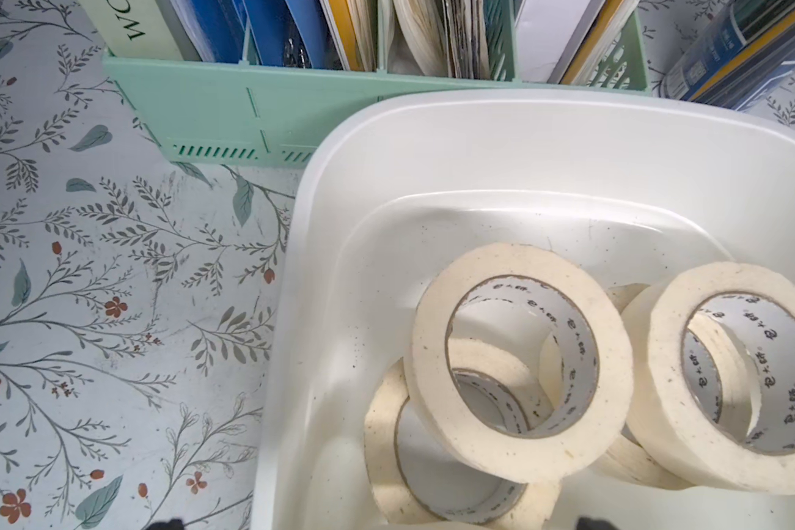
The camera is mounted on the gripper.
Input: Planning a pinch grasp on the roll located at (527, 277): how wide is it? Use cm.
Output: ~11.5 centimeters
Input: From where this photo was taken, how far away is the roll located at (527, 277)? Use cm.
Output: ~22.5 centimeters
